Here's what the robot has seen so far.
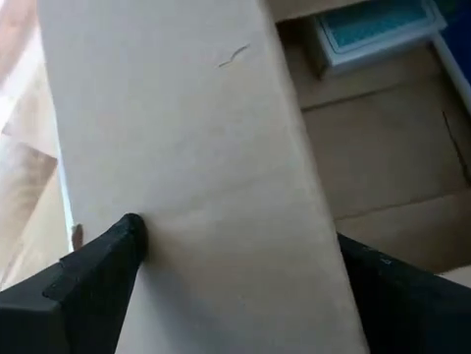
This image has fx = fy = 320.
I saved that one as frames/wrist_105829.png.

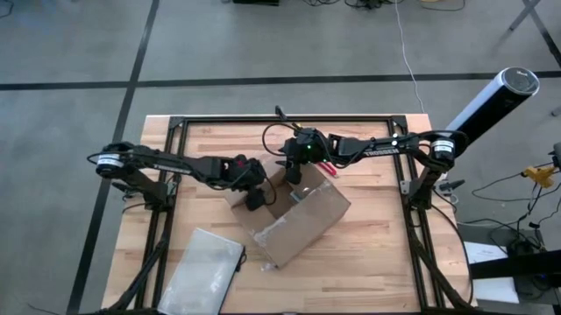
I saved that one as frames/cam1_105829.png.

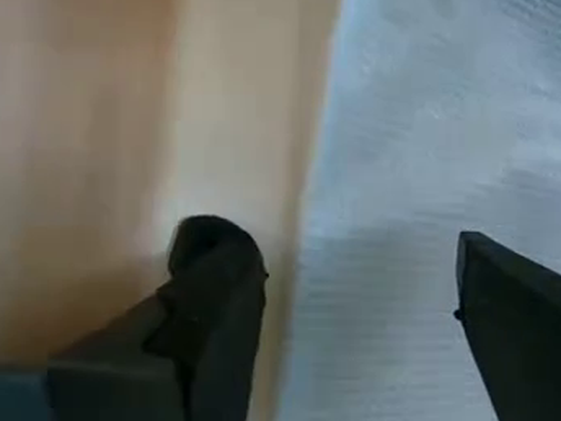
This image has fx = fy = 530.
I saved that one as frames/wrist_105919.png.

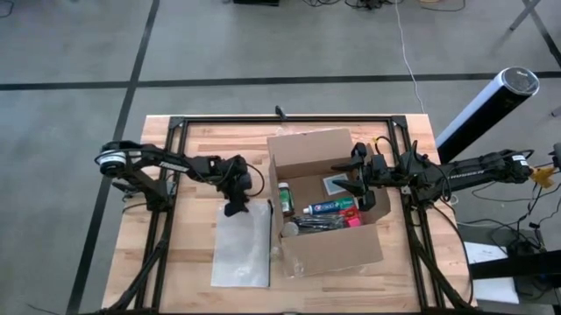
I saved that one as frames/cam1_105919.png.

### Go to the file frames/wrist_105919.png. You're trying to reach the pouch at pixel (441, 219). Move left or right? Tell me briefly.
Right.

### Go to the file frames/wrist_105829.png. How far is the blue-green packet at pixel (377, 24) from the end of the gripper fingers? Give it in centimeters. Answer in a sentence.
The gap is 16.0 cm.

